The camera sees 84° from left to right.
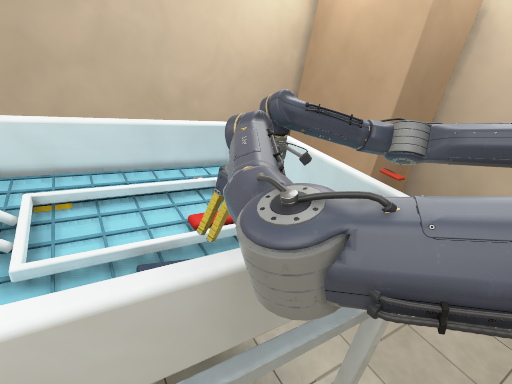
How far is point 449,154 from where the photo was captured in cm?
66.3

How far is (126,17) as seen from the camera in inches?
77.11

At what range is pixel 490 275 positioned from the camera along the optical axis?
0.584 feet

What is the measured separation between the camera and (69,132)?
1.068 meters

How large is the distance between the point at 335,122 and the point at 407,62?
5.503 ft

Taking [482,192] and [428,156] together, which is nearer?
[428,156]

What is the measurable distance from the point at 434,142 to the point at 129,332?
0.747 metres

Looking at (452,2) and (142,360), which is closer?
(142,360)

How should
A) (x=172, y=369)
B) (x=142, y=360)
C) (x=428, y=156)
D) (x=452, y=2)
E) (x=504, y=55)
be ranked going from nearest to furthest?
(x=142, y=360), (x=172, y=369), (x=428, y=156), (x=452, y=2), (x=504, y=55)

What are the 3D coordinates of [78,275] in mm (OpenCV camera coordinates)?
(-421, 198, 674)

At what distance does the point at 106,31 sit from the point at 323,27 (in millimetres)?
1773

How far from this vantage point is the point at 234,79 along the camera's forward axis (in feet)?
8.422

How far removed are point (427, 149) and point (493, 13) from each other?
2.235 metres

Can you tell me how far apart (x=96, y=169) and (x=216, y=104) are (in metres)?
1.602

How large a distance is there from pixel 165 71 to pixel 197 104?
14.58 inches

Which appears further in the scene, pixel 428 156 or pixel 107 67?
pixel 107 67

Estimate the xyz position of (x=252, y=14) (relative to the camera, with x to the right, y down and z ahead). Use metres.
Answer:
(-0.030, -1.496, 2.393)

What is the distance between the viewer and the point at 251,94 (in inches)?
107.24

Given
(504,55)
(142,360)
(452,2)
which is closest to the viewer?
(142,360)

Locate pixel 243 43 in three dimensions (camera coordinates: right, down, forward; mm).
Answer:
(-108, -1288, 2463)

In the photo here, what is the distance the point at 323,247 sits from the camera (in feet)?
0.685

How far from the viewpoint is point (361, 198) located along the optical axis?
0.226 meters

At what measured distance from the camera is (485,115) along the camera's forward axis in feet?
7.104
